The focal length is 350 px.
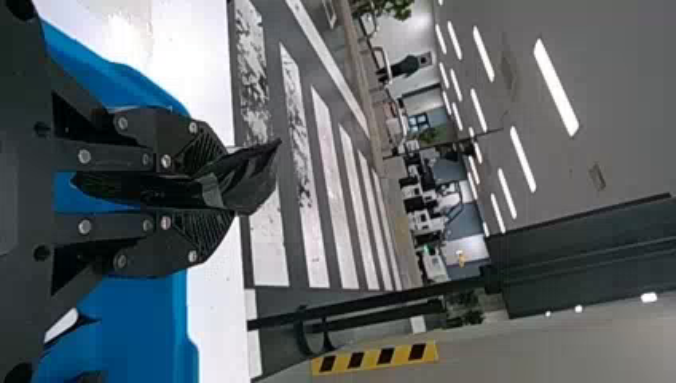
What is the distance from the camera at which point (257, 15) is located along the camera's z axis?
9.398 ft

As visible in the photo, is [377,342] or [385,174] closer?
[377,342]

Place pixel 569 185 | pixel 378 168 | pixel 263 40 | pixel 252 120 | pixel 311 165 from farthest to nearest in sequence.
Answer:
1. pixel 378 168
2. pixel 569 185
3. pixel 311 165
4. pixel 263 40
5. pixel 252 120

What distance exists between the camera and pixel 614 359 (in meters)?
1.71

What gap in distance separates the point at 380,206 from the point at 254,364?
4.71m

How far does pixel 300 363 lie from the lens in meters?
2.08

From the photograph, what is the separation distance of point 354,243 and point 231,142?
3535 millimetres

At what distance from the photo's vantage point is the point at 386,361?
205.0 centimetres

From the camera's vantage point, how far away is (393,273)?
5.80 metres

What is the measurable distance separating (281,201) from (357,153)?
3198mm

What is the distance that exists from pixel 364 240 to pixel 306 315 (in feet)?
9.62

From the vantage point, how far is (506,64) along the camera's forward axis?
573.3 cm

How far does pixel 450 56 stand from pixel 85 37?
8.22 m

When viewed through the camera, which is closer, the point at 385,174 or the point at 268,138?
the point at 268,138

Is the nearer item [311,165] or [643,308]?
[643,308]

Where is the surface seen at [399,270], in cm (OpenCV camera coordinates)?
(105.4, 151.9, 653.2)

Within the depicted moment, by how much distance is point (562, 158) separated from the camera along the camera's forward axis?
15.006 feet

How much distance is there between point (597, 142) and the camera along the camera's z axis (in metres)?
3.58

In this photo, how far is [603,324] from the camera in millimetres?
1766

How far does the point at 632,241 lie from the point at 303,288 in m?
1.83

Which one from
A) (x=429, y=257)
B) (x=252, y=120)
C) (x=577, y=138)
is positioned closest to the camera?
(x=252, y=120)

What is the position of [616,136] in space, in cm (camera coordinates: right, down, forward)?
(255.0, -50.1, 320.8)

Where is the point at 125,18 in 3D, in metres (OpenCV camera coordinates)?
(-0.239, -0.188, 0.376)
